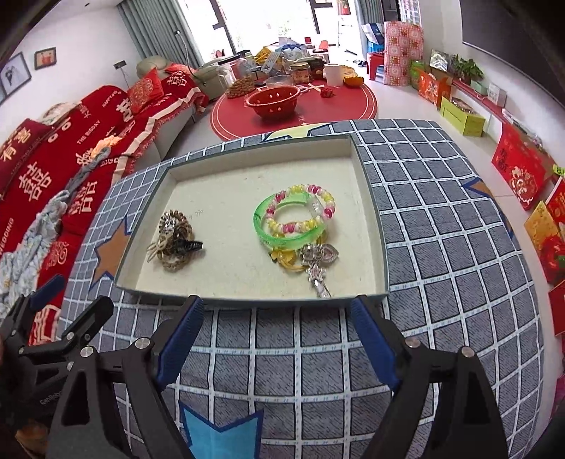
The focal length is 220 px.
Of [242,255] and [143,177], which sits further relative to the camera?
[143,177]

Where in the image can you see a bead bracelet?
[305,208]

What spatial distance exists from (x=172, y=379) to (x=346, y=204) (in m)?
0.23

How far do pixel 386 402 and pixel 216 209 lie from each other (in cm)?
28.2

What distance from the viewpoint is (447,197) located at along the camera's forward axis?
8.08 inches

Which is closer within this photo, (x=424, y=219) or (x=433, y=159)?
(x=424, y=219)

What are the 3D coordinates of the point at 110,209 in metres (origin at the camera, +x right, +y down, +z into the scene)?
(-0.373, -0.071, 0.380)

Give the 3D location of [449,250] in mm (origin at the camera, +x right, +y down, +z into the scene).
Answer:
(180, 9, 173)

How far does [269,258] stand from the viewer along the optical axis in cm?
21.7

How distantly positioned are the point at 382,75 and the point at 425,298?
259.7 centimetres

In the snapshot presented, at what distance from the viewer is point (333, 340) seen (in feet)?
0.54

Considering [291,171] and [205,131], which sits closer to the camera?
[291,171]

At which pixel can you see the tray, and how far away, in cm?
[378, 226], 17.7 cm

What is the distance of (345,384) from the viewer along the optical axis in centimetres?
14.0

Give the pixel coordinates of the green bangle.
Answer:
[290,241]

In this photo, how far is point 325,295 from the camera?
184 millimetres

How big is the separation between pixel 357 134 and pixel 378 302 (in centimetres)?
26.7

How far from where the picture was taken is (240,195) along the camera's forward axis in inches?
10.88

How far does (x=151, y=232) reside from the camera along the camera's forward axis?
11.04 inches

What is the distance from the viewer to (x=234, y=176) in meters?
0.30
